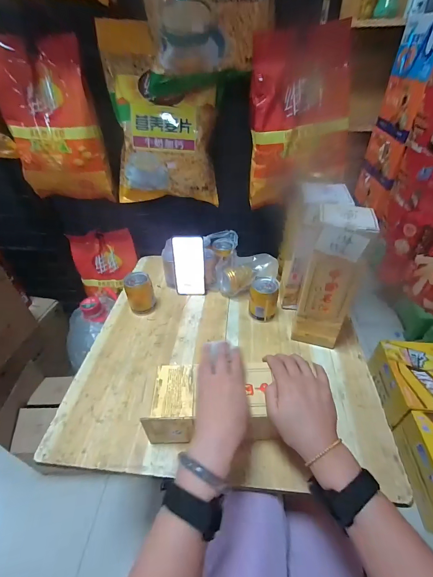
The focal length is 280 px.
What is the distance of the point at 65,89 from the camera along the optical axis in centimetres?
64.0

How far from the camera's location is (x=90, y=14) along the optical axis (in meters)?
0.57

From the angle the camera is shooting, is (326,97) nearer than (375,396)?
No

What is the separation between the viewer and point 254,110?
0.61 meters

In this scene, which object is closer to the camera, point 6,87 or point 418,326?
point 6,87

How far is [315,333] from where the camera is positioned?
58.1cm

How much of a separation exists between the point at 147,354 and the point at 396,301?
120.5cm

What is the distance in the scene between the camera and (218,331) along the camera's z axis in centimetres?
64.2

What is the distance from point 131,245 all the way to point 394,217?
1.34 metres

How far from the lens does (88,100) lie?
651 mm

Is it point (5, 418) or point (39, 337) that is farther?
point (39, 337)

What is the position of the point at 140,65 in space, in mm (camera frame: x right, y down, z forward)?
(-167, -492, 614)

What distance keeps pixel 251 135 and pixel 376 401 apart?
0.62 meters

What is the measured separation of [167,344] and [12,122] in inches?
26.05

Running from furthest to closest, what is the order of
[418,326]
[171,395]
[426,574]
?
[418,326] > [171,395] > [426,574]

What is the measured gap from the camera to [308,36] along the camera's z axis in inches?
22.58

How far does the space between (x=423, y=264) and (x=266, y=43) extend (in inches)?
41.05

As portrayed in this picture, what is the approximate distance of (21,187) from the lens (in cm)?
85.5

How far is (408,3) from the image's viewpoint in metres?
1.44

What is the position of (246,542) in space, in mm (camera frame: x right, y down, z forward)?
(42, 354, 388)

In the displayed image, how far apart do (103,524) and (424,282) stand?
1459mm

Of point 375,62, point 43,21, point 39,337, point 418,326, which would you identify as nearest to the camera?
point 43,21

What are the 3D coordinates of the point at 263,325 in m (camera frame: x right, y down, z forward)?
(0.110, 0.086, 0.654)
